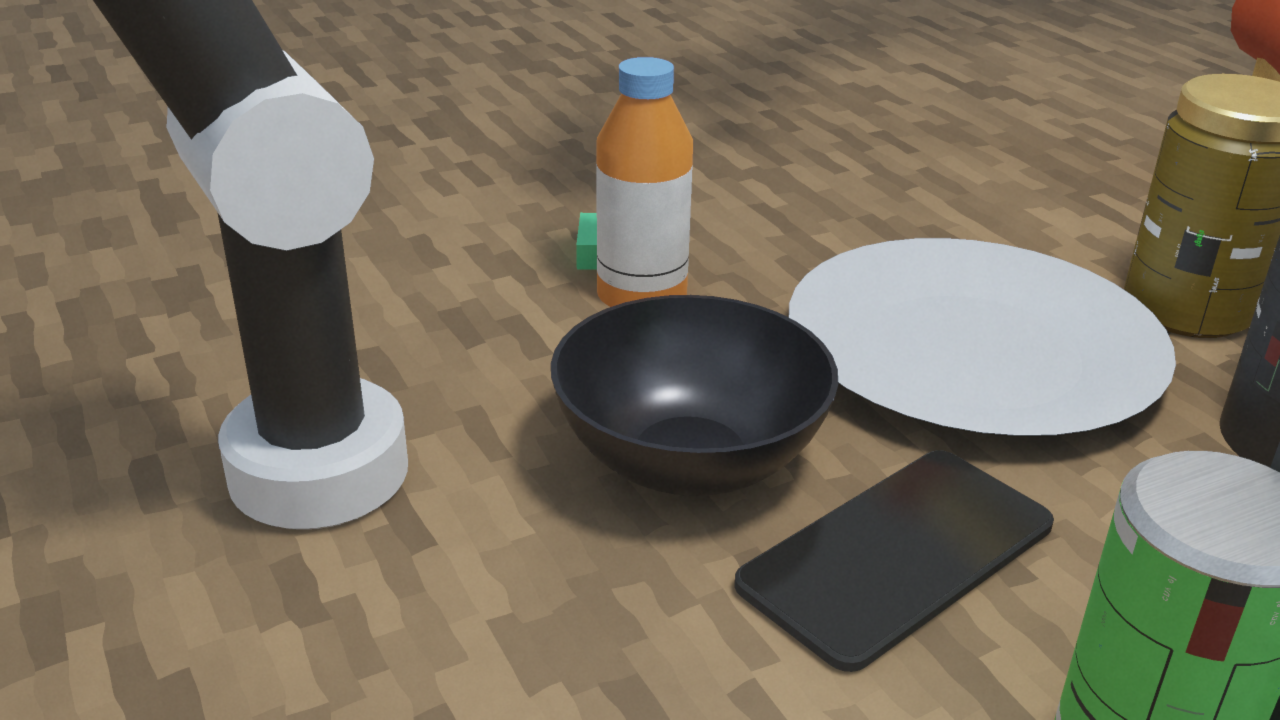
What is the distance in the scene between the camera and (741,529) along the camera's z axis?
57.3 centimetres

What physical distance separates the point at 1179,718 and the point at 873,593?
143 millimetres

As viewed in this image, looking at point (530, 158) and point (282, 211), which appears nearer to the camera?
point (282, 211)

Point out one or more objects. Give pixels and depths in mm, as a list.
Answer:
- bottle (643, 188): 691 mm
- jar (1211, 208): 677 mm

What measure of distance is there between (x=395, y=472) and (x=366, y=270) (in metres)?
0.228

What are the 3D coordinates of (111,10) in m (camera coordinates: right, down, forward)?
(-0.187, -0.124, 0.442)

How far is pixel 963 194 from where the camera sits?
88.1 centimetres

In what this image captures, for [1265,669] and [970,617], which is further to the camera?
[970,617]

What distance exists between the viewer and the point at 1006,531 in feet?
1.845

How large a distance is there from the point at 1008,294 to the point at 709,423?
0.748 feet

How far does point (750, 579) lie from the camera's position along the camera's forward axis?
0.533m

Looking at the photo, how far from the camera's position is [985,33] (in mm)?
1184

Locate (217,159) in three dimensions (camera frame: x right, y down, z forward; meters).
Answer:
(-0.157, -0.075, 0.464)

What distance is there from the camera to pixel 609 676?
0.497 metres

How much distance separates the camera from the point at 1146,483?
1.343 ft

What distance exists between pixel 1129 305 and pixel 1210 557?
364mm

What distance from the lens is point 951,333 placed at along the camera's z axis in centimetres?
71.4

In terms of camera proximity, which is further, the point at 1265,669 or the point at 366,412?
the point at 366,412
